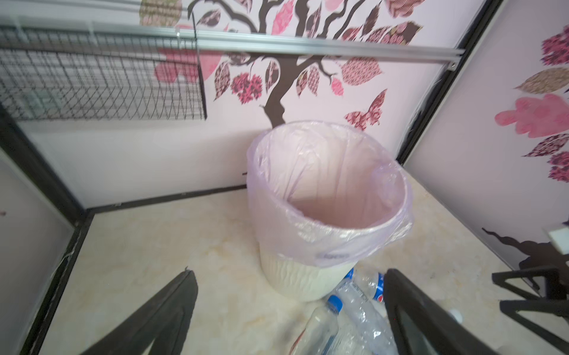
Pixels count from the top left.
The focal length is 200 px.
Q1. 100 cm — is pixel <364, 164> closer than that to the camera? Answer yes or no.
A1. Yes.

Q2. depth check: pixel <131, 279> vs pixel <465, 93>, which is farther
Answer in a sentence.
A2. It would be pixel <465, 93>.

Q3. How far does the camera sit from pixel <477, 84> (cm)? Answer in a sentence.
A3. I'd say 66.2 cm.

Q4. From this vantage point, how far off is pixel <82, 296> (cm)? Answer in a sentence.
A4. I'd say 40.7 cm.

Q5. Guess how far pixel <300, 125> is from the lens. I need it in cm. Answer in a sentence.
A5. The depth is 42.6 cm.

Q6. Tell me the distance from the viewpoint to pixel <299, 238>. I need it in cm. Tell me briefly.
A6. Roughly 25.1 cm from the viewpoint.

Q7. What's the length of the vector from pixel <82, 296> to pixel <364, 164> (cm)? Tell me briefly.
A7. Around 63.8 cm, point to point.

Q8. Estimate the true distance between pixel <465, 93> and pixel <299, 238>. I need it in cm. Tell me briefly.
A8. Around 82.0 cm.

